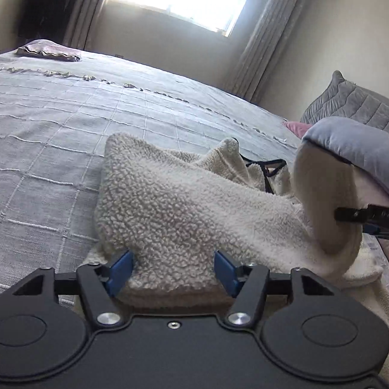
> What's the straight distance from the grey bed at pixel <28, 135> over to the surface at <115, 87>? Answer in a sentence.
Taking depth into account, the grey bed at pixel <28, 135> and the surface at <115, 87> are 0.399 m apart.
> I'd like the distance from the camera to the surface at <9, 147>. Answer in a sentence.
The camera sees the surface at <9, 147> at a depth of 0.219 m.
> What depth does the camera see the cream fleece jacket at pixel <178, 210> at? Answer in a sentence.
Relative to the camera, the cream fleece jacket at pixel <178, 210> sits at a depth of 0.179 m.
